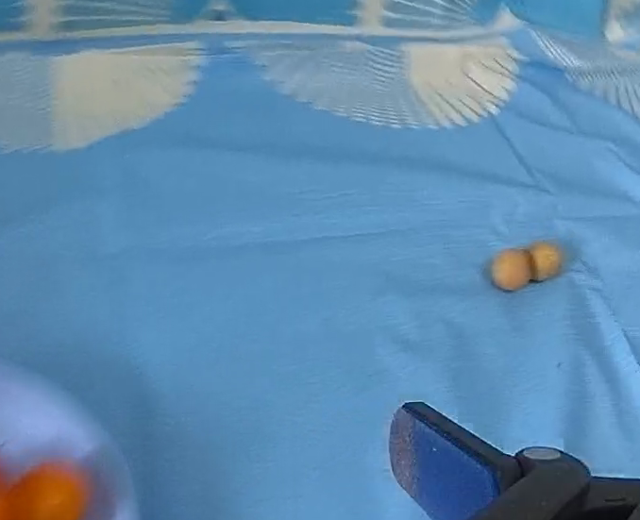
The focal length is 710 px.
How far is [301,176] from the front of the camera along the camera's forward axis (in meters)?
0.488

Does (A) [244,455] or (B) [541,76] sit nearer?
(A) [244,455]

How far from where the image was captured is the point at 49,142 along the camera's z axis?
475mm

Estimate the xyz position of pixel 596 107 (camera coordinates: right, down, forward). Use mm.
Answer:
(263, -137, 611)

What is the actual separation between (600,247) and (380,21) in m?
0.296

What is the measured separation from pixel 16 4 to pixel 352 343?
383 millimetres

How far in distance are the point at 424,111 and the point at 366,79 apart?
5.7 cm

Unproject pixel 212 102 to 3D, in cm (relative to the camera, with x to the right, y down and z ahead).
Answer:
(-8.1, -12.2, 52.9)

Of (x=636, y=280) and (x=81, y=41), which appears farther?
(x=81, y=41)

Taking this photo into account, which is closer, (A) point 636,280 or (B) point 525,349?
(B) point 525,349

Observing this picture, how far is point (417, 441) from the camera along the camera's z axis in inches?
5.27

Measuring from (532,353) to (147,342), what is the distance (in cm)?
23.0

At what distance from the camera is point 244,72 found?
1.836 ft

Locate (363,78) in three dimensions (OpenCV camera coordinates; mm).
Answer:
(40, -151, 580)

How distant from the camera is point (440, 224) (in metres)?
0.479

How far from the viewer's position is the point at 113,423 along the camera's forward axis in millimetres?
343

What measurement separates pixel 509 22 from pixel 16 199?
0.497 m

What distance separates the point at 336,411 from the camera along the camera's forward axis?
0.371m

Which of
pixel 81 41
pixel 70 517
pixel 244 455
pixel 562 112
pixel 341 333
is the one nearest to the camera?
pixel 70 517

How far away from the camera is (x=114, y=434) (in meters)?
0.338

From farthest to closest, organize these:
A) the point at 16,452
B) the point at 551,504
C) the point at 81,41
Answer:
the point at 81,41 > the point at 16,452 > the point at 551,504

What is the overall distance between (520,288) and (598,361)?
0.234ft

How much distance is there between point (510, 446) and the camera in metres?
0.367
